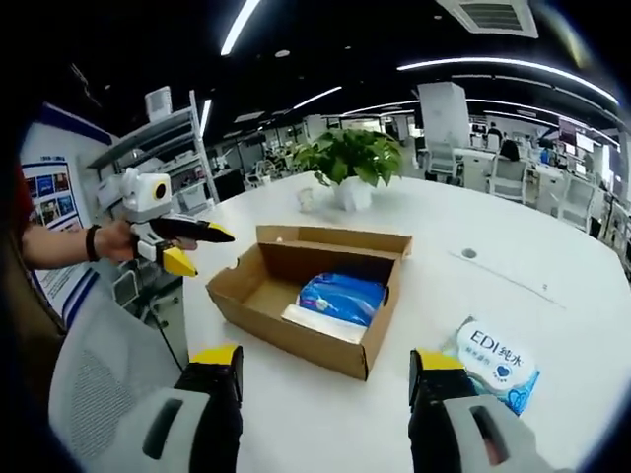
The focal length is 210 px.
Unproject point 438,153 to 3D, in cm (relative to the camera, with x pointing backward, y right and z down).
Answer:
(-266.9, 176.7, -160.0)

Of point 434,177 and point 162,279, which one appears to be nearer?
point 162,279

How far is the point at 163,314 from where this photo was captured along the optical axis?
5.177 ft

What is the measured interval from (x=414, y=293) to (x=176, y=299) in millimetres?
2259

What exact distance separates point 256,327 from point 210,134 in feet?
21.140

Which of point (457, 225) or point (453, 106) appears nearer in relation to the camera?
point (457, 225)

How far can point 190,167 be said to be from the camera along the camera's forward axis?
73.01 inches

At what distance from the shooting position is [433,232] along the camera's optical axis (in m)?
0.516

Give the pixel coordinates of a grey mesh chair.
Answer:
(108, 360)

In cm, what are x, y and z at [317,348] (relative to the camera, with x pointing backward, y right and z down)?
(-22.4, -0.9, 10.8)

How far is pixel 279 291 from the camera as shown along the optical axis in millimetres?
415

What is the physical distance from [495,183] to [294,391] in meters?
2.659

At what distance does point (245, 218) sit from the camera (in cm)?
92.5

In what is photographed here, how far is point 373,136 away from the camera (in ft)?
1.984

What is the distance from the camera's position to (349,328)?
23.5cm

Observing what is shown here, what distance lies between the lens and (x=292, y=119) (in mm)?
5022

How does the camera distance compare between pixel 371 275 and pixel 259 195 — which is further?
pixel 259 195

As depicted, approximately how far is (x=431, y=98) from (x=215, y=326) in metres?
6.178
